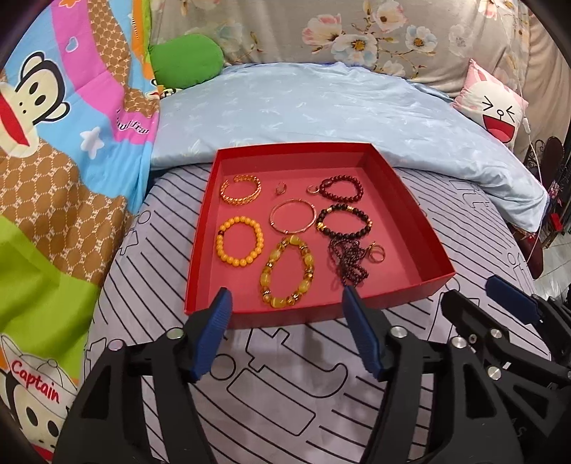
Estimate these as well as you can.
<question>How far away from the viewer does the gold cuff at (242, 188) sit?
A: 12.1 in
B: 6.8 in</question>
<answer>A</answer>
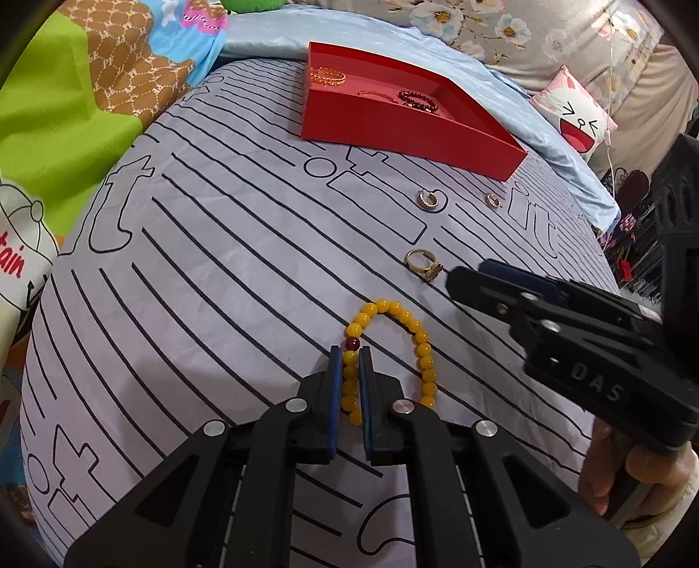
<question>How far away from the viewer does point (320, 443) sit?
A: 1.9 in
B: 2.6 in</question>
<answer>B</answer>
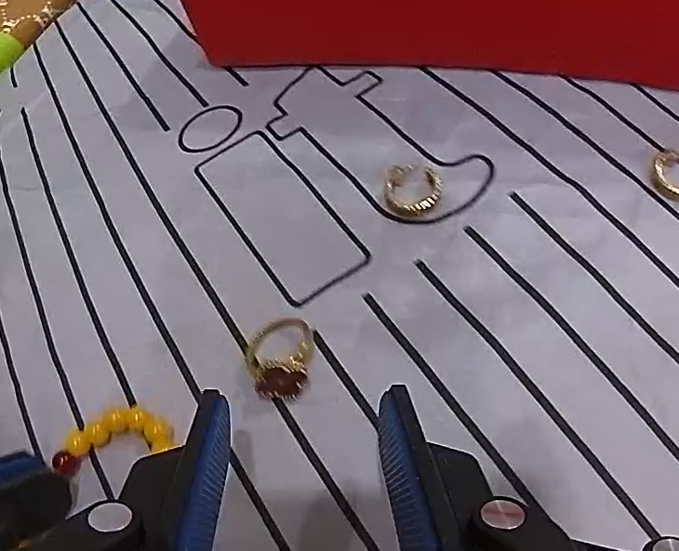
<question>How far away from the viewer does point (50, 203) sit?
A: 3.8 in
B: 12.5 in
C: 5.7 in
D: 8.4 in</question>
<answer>D</answer>
